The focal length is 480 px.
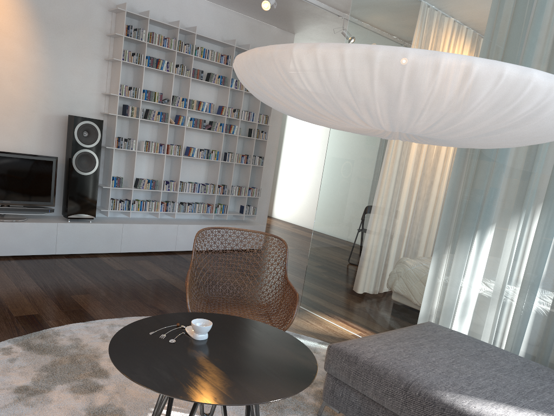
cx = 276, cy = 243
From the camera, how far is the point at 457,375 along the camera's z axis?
7.15 ft

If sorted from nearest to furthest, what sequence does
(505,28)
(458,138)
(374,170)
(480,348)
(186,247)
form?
1. (458,138)
2. (480,348)
3. (505,28)
4. (374,170)
5. (186,247)

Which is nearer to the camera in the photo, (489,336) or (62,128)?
(489,336)

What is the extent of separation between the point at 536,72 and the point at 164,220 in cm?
461

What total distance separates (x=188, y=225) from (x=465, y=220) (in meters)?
3.25

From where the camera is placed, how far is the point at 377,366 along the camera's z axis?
2.21 meters

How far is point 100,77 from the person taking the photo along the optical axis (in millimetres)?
4767

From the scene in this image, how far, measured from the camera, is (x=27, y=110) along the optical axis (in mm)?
4417

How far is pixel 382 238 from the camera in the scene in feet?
11.6

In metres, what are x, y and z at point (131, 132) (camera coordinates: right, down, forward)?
(-1.54, -1.17, 5.04)

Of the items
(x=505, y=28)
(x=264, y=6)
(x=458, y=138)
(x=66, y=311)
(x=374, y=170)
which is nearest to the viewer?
(x=458, y=138)

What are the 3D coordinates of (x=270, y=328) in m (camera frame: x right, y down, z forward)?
(-0.03, 0.41, 2.30)

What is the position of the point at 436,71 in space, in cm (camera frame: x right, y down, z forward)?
(45, -49, 135)

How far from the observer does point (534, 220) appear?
108 inches

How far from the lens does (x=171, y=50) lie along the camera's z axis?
495 centimetres

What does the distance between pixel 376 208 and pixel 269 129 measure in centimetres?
312

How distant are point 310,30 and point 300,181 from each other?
331cm

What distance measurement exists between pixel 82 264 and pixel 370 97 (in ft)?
12.1

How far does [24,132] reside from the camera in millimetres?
4447

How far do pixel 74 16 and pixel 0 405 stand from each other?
3.74 meters

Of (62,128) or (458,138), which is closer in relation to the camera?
(458,138)

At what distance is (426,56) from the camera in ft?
4.40
